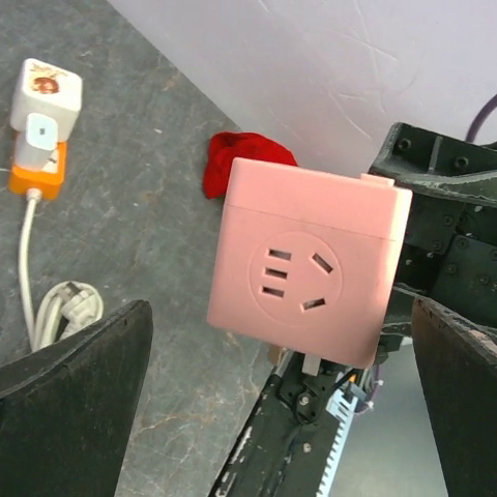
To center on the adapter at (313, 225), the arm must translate right.
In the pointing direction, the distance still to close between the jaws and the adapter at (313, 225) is 1.5 centimeters.
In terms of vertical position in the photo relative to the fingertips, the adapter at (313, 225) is further up.
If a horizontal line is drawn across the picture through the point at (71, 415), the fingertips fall above it.
